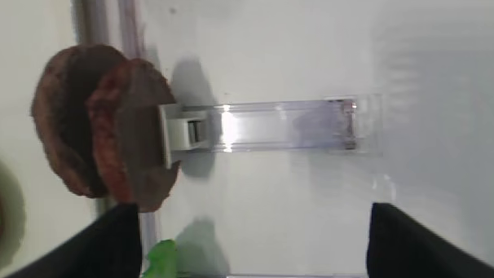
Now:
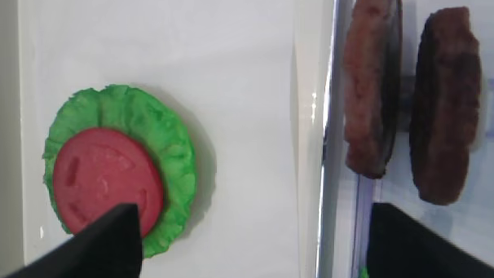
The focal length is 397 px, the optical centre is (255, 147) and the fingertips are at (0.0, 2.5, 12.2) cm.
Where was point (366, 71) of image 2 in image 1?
[42, 118]
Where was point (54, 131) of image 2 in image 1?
out of view
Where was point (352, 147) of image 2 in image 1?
[60, 176]
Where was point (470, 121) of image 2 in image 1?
[110, 149]
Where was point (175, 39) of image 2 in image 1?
out of view
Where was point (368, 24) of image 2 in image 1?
[43, 83]
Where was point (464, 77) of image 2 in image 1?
[98, 118]
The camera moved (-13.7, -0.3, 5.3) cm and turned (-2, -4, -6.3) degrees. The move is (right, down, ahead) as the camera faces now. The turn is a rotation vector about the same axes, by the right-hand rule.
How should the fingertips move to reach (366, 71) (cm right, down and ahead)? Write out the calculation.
Match in image 1: (42, 118)
Lens distortion: small
With the camera's turn undone = (42, 118) rotated by (2, 4, 6.3) degrees = (81, 84)
Shift in x = 81 − 366 = -285 px
Pixels from centre = 81 − 255 = -174 px
Depth = (focal length × move right − pixels from centre × move ahead) ÷ shift = (397 × (-13.7) − (-174) × 5.3) ÷ (-285) = (-5438.9 − (-922.2)) ÷ (-285) = -4516.7 ÷ (-285) = 15.8 cm
Right of the camera = (x − centre x) × depth ÷ focal length = (366 − 255) × 15.8 ÷ 397 = 4.4 cm
Down from the camera = (y − centre y) × depth ÷ focal length = (71 − 147) × 15.8 ÷ 397 = -3.0 cm
Offset = (right, down, depth) − fingertips = (4.4, -3.0, 15.8) − (0.0, 2.5, 12.2) = (4.4, -5.5, 3.6) cm
Would the fingertips close on that exact spot? no
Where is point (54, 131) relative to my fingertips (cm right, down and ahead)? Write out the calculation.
Match in image 1: out of view, so can't triangulate
Estimated depth ≈ 28.5 cm
Right of the camera = (x − centre x) × depth ÷ focal length = (54 − 255) × 28.5 ÷ 397 = -14.4 cm
Down from the camera = (y − centre y) × depth ÷ focal length = (131 − 147) × 28.5 ÷ 397 = -1.1 cm
Offset = (right, down, depth) − fingertips = (-14.4, -1.1, 28.5) − (0.0, 2.5, 12.2) = (-14.4, -3.6, 16.3) cm
Would the fingertips close on that exact spot? no
